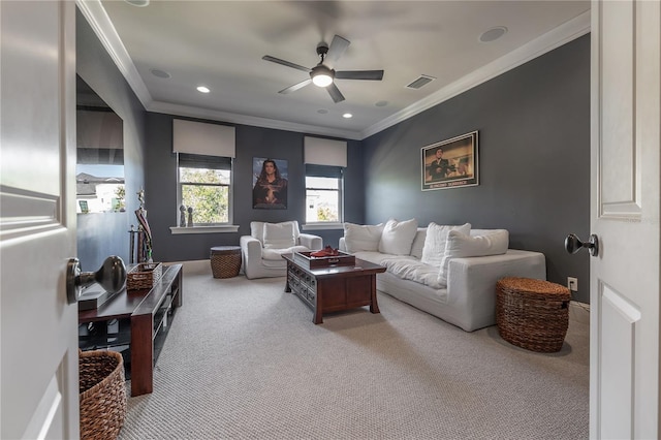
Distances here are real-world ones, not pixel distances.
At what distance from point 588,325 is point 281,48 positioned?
13.1 ft

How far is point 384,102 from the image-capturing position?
4266 millimetres

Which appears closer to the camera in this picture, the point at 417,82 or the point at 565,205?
the point at 565,205

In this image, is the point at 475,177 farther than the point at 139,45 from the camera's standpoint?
Yes

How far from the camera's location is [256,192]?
5.05m

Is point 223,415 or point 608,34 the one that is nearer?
point 608,34

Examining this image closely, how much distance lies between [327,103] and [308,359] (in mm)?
3679

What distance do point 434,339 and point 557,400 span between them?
32.2 inches

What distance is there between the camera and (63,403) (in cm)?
49

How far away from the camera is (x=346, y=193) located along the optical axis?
19.1 feet

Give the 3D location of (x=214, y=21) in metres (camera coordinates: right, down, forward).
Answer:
(-1.06, -1.81, 2.46)

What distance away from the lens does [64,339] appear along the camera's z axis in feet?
1.67

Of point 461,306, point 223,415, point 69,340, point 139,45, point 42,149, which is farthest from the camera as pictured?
point 139,45

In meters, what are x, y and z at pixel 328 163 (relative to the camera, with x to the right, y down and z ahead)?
(-0.03, -1.17, 5.59)

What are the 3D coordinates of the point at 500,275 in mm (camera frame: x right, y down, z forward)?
(1525, 496, 2416)

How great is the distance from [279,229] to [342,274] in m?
2.47

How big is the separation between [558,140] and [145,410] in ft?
12.7

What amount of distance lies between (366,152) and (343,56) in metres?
2.89

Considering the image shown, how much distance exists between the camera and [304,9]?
2.32 metres

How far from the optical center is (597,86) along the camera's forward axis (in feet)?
2.69

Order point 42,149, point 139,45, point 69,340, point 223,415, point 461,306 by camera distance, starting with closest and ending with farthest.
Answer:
point 42,149, point 69,340, point 223,415, point 461,306, point 139,45

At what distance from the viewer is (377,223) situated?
5445mm

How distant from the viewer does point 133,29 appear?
8.41 ft
